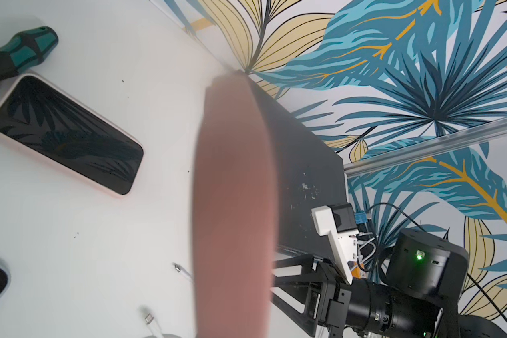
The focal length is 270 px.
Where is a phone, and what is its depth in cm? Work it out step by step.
Pixel: (39, 116)
Opposite edges: (56, 162), (85, 108)
Span in the image = √((85 - 56)² + (162 - 108)²) = 61 px
Actual span ≈ 6.9 cm
Depth = focal length · actual span / span in the image = 270 · 6.9 / 61 = 30.5 cm
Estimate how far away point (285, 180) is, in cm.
53.3
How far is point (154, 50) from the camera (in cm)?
42.4
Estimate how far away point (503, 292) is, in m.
0.592
